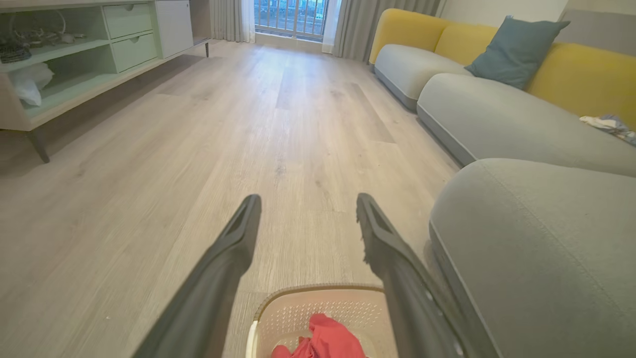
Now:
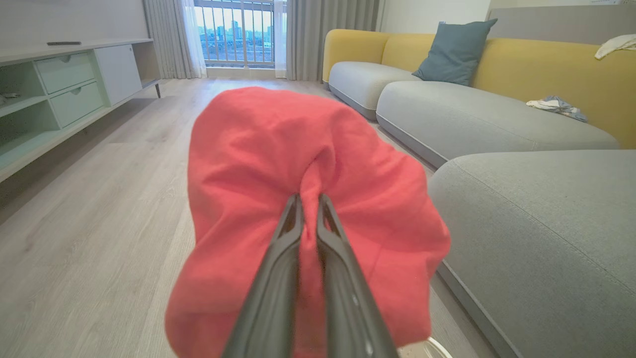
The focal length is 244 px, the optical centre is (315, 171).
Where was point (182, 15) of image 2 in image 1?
out of view
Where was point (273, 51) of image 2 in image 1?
[323, 24]
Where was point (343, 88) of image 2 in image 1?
[387, 72]
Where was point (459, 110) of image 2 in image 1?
[503, 113]
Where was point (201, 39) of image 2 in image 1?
[255, 3]
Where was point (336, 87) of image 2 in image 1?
[381, 70]
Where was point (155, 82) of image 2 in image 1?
[205, 41]
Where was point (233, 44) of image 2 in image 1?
[285, 12]
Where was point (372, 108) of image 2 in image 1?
[414, 98]
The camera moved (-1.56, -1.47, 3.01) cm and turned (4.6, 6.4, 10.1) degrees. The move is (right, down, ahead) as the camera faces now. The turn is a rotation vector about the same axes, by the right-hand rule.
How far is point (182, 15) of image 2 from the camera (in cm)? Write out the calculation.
In image 1: out of view, so can't triangulate
Depth by eye ≈ 285.2 cm
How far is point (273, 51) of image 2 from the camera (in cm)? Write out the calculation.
In image 1: (323, 24)
Lens distortion: small
With the camera's turn undone = (323, 24) rotated by (-4.6, -6.4, -10.1) degrees = (273, 52)
Parallax in y = 52 - 51 = 1 px, too small to triangulate
Depth by eye ≈ 354.9 cm
